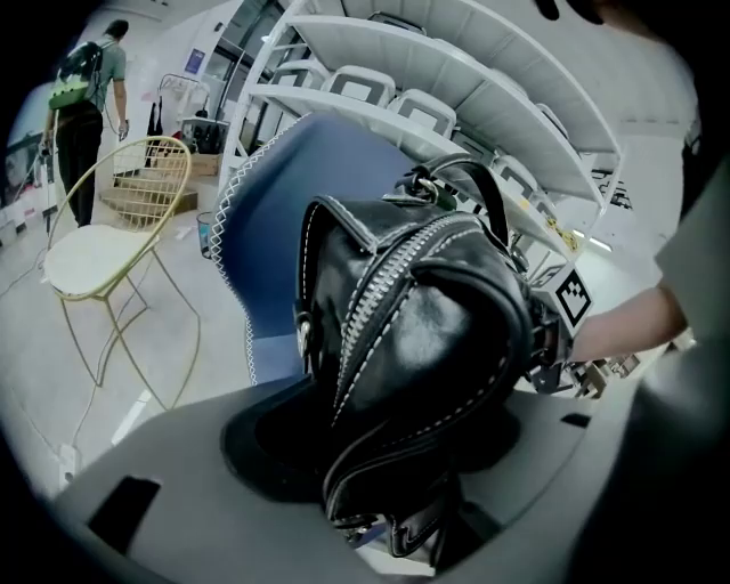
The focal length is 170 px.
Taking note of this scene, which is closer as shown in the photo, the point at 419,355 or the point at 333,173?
the point at 419,355

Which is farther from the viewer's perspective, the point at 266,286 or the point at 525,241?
the point at 525,241

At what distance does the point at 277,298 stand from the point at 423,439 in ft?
0.823

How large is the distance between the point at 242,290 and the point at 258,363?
0.146m

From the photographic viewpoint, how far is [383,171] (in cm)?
27.1

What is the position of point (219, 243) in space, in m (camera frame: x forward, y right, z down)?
(0.130, -0.139, -0.045)

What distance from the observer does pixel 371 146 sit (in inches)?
9.35

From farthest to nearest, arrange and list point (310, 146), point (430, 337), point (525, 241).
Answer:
1. point (525, 241)
2. point (310, 146)
3. point (430, 337)

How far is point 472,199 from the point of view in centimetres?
108.1

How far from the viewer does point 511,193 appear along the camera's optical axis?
562 mm

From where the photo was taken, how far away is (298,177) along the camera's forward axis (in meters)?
0.179

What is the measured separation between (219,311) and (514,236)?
2180 mm

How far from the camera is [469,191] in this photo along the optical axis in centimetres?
97.1

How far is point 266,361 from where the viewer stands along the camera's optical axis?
270 millimetres

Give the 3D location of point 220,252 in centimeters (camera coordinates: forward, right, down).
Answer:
(13.7, -14.4, -3.8)

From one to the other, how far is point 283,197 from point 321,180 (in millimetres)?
61

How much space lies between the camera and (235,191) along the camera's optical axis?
4.76 inches
